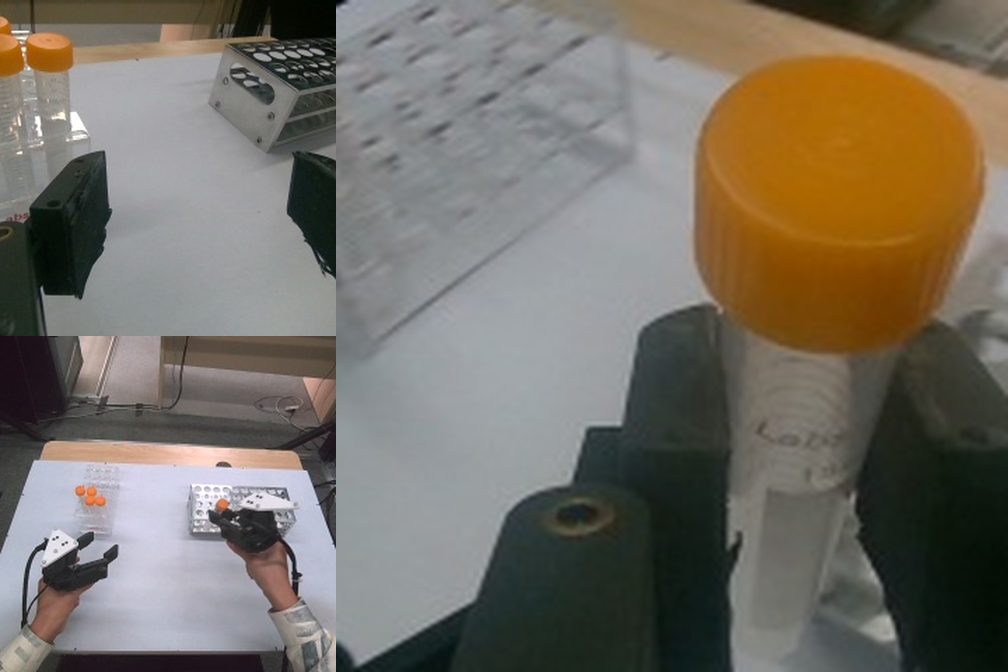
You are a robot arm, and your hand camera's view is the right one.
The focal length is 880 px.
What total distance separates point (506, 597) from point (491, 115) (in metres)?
0.35

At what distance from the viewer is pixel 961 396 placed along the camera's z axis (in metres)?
0.08

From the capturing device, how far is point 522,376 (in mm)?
325

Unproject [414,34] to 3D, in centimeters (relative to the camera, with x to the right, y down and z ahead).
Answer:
(-10.2, -12.0, 36.4)

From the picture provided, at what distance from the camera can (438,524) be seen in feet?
0.93

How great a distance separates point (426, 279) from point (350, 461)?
0.08 meters

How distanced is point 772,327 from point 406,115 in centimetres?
29.2

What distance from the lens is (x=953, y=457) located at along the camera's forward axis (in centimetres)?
6.9

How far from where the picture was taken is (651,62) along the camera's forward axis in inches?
18.56

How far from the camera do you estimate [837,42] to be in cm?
50.8

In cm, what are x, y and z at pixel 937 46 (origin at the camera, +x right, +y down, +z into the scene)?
(53.4, -58.0, 175.5)

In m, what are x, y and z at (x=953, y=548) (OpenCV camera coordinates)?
(0.024, 0.018, 0.072)

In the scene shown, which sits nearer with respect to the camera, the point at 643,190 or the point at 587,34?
the point at 587,34

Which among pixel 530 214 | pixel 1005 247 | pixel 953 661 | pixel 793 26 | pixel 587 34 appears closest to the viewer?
pixel 953 661

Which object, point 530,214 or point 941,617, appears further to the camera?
point 530,214

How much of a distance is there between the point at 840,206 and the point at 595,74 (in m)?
0.43

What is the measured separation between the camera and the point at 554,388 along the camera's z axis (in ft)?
1.05

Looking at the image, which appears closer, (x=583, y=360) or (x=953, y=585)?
(x=953, y=585)

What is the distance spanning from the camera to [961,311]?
0.23 metres

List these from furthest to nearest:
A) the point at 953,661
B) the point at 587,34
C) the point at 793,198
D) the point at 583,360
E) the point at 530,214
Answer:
the point at 530,214
the point at 587,34
the point at 583,360
the point at 953,661
the point at 793,198

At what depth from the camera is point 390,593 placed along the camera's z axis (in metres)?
0.27

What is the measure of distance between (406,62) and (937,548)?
328mm

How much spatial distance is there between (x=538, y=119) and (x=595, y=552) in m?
0.36
